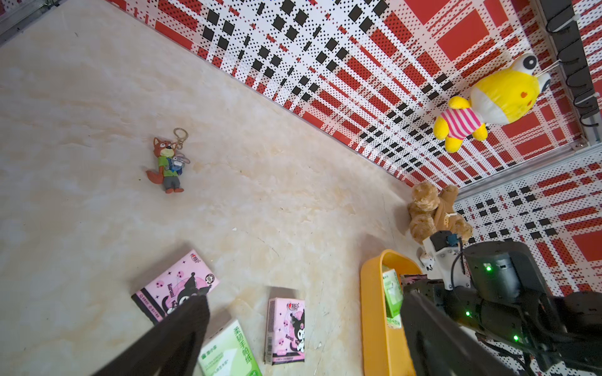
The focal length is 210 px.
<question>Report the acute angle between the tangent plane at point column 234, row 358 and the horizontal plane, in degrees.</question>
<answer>4°</answer>
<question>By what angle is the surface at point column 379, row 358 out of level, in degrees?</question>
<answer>82°</answer>
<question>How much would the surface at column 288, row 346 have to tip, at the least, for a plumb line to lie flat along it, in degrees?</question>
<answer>88°</answer>
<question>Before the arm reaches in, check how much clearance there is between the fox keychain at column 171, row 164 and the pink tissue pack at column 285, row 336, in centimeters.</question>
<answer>19.3 cm</answer>
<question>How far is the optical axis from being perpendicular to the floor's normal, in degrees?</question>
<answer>45°</answer>
